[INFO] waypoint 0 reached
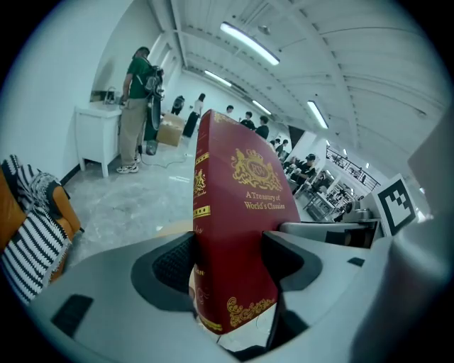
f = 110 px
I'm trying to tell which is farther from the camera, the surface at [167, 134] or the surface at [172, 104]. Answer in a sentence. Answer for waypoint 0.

When the surface at [167, 134] and the surface at [172, 104] are compared by camera distance, the farther is the surface at [172, 104].

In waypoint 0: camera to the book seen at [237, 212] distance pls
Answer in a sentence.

In camera coordinates, the book seen at [237, 212] has a depth of 0.3 feet.

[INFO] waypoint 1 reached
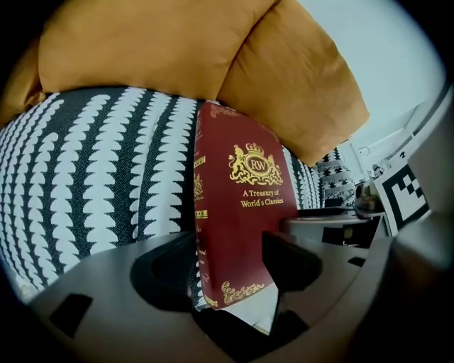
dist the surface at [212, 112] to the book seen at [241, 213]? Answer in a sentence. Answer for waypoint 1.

In the real scene, the surface at [212, 112] and the book seen at [241, 213] are separated by 0.5 feet, point to point.

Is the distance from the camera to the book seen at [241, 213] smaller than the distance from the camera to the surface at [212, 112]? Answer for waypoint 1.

yes

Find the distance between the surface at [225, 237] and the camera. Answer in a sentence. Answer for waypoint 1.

The scene depth at the surface at [225, 237] is 0.3 feet.

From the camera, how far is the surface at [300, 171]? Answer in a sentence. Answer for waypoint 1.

The surface at [300, 171] sits 1.1 feet from the camera.

